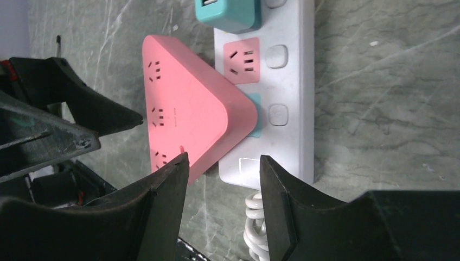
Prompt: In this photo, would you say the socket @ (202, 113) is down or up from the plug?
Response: down

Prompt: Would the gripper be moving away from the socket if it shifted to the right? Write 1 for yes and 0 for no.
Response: 1

